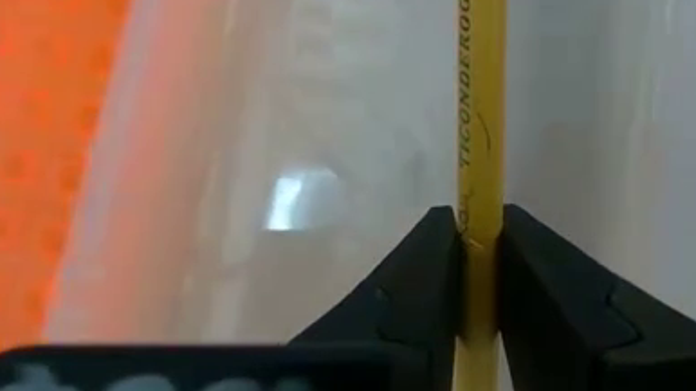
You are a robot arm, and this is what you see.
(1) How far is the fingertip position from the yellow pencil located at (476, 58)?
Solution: 3.7 cm
